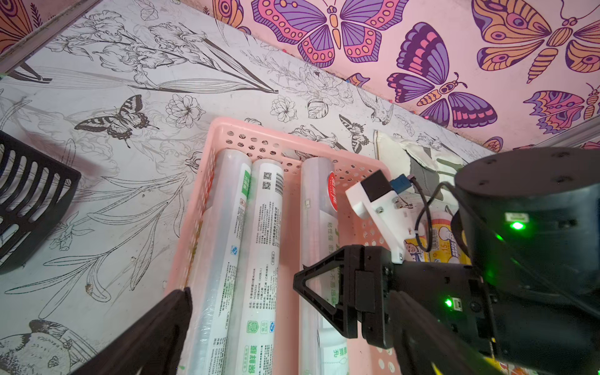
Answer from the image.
How far left/right must the TCP travel to sit in line with the roll seen at (211, 282)?
Approximately 3.0 in to the left.
How far is the fingertip position from the pink basket seen at (263, 142)?
Around 8.2 in to the pink basket seen at (263, 142).
how far ahead along the gripper direction is the roll seen at (211, 282)
3.2 in in the pointing direction.
